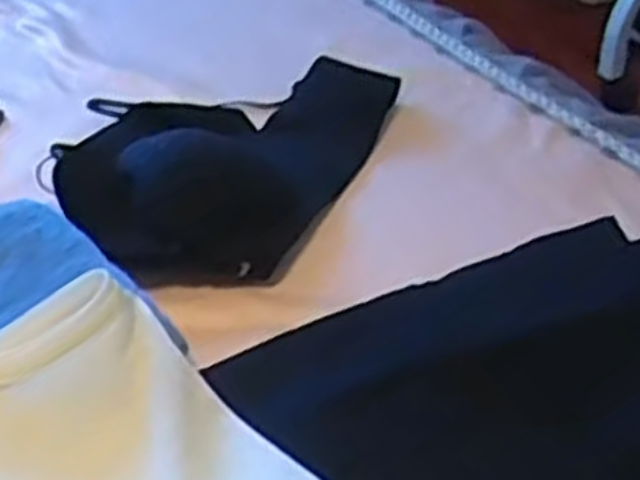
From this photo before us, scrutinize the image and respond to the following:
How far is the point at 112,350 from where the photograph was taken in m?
0.581

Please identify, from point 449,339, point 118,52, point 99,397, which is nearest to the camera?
point 99,397

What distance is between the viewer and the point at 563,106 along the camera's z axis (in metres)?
0.884

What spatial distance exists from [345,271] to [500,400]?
0.137 meters

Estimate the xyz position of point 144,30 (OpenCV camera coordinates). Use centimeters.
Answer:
(-16.5, -19.7, 95.5)

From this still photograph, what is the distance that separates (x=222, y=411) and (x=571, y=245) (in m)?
0.250

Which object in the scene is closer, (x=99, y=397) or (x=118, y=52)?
(x=99, y=397)

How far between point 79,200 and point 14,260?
0.065 meters

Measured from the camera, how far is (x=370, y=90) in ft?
2.824

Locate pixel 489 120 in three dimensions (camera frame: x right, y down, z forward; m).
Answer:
(0.134, -0.096, 0.862)

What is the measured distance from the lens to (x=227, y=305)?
70.1cm

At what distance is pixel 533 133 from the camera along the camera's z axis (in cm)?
85.1

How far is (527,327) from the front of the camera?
65.2 cm

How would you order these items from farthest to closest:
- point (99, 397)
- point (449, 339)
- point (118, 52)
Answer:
point (118, 52), point (449, 339), point (99, 397)

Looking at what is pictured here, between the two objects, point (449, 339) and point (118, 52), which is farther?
point (118, 52)

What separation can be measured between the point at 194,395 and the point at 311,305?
138 millimetres

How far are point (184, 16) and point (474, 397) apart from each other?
0.498 m

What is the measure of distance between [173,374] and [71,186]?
0.594ft

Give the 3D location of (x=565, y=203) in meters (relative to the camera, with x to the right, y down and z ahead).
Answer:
(0.177, -0.026, 0.786)

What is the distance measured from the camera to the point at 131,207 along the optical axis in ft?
2.222

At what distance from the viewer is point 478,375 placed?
658 mm

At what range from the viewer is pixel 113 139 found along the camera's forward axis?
76.0cm
